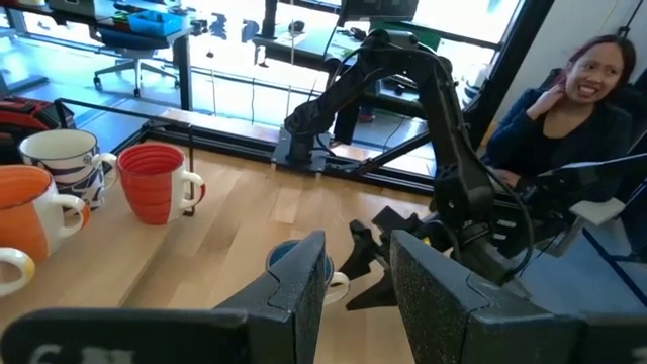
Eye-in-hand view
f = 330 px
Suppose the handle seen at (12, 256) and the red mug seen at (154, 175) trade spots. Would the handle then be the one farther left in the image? no
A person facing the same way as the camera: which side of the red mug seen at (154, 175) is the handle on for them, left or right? left
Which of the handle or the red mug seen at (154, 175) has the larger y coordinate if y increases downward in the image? the handle
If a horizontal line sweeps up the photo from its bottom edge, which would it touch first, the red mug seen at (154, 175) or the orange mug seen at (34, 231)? the orange mug
